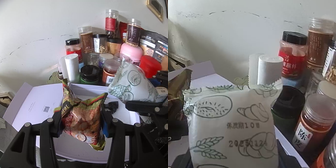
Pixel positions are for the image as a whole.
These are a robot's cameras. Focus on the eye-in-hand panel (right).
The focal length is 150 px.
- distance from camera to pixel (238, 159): 3.3 inches
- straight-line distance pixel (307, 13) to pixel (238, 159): 14.3 inches
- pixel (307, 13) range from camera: 12.9 inches
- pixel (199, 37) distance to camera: 25.9 inches
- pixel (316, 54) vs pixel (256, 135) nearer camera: Pixel (256, 135)
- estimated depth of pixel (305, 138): 9.3 inches
